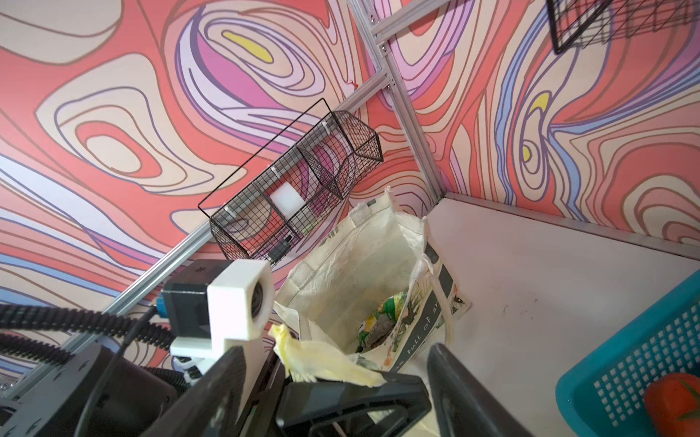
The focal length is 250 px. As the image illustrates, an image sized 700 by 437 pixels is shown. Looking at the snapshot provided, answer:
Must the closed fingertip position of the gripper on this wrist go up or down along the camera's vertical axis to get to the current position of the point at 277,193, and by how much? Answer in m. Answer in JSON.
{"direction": "up", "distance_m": 0.094}

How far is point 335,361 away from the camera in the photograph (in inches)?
5.76

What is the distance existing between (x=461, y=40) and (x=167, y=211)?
0.670 metres

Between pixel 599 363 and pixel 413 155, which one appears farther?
pixel 413 155

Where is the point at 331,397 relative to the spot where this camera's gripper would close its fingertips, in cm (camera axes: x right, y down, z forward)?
(-0.1, 4.0, 3.7)

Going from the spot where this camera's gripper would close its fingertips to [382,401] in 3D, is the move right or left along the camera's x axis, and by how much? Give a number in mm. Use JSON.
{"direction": "right", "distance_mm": 27}

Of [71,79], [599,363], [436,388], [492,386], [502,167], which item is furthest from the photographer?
[502,167]

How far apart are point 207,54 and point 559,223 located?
78.3cm

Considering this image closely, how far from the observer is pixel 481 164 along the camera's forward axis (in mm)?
613

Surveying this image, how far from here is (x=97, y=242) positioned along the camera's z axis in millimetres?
479

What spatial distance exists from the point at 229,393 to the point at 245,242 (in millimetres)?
530

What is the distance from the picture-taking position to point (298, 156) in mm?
572

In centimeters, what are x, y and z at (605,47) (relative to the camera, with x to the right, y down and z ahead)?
(36.4, -21.5, 33.0)

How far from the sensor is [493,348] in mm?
412

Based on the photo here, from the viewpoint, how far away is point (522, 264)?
48.1 centimetres

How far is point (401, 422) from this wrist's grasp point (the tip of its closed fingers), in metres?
0.079

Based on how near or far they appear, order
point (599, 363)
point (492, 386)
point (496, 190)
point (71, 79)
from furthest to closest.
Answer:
point (496, 190), point (71, 79), point (492, 386), point (599, 363)

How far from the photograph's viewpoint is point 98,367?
0.140 m

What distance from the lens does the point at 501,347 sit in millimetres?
407

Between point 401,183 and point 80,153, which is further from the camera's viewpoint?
point 401,183

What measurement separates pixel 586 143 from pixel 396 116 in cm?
40.2

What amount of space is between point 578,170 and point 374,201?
1.228ft

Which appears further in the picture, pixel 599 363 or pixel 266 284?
pixel 599 363

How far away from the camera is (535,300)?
42.8cm

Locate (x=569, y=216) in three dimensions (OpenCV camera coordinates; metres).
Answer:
(0.487, -0.002, 0.509)

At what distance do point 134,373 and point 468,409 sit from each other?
190 millimetres

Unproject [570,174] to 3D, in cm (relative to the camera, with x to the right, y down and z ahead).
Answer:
(44.2, -7.5, 45.9)
